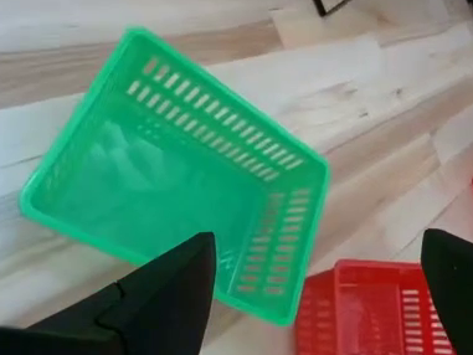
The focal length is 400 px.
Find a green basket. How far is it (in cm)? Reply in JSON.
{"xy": [171, 164], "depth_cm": 26.9}
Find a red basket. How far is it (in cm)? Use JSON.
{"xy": [375, 354], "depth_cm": 34.6}
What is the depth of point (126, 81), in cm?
24.1
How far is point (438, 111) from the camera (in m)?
0.518
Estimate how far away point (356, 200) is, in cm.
37.9
